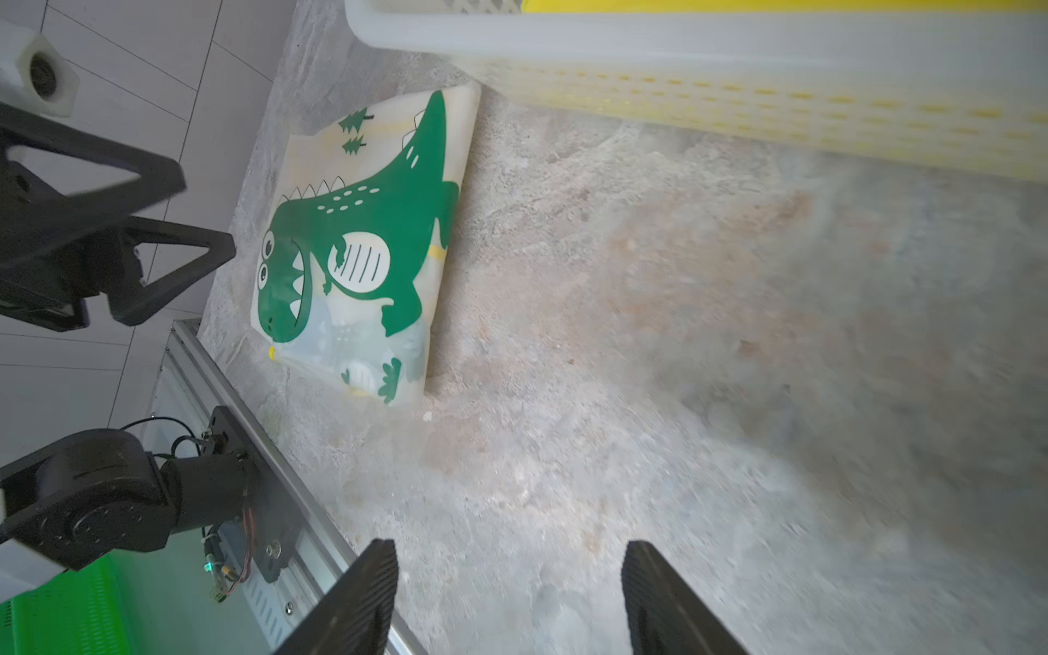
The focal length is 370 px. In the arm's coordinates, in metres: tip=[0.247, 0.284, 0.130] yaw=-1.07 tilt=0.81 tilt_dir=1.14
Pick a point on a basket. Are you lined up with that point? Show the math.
Basket: at (926, 87)
Spot straight below the gripper: (633, 474)
Offset right in the image ≈ 0.091 m
Offset up in the image ≈ 0.098 m
Image right, in the arm's axes = (cos(yaw), sin(yaw)) = (cos(-1.07), sin(-1.07)) = (0.480, -0.877)
Image up, in the arm's axes = (-sin(yaw), cos(yaw)) = (0.877, 0.480)
Move = offset right × image right + offset up × image up = 0.091 × (0.480, -0.877) + 0.098 × (0.877, 0.480) = (0.130, -0.033) m
Target = tip + move = (0.247, 0.284) + (0.130, -0.033) = (0.377, 0.251) m
Length of the move = √(0.130² + (-0.033)²) = 0.134 m
Lined up (within 0.02 m)? 0.134 ≥ 0.02, so no
